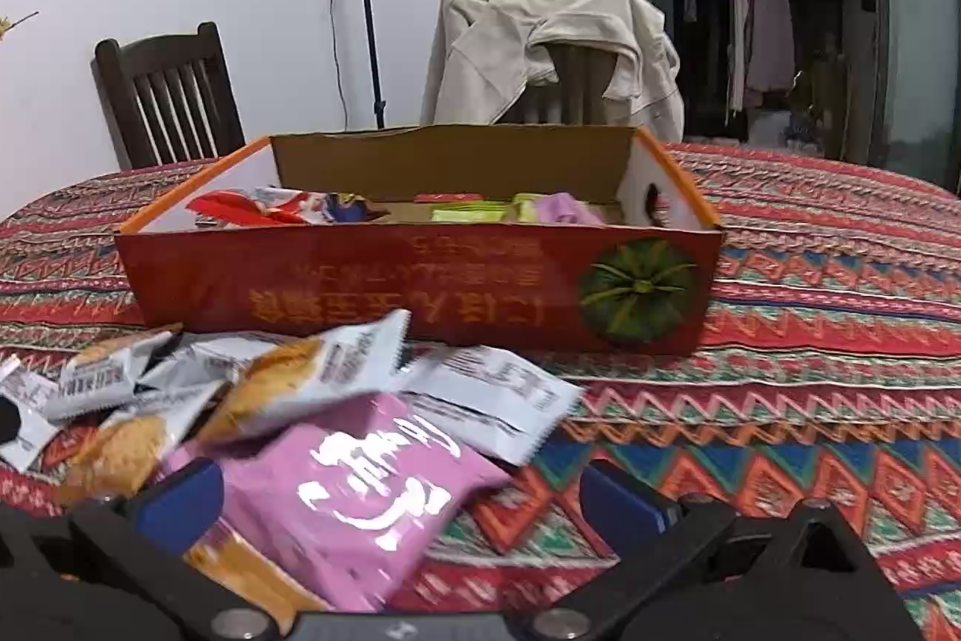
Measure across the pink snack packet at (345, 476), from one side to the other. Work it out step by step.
Physical size ≈ 5.9 cm
Edges: (295, 426), (423, 555)
Apparent size = √((423 − 295)² + (555 − 426)²) = 182 px
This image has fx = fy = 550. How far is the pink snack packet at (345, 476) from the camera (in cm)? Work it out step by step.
Distance = focal length × physical size / apparent size = 550 × 5.9 / 182 = 17.8 cm
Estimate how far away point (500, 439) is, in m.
0.202
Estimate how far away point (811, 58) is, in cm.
250.4
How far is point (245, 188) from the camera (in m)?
0.427
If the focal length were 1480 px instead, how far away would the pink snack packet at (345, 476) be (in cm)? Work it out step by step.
Distance = focal length × physical size / apparent size = 1480 × 5.9 / 182 = 48.0 cm
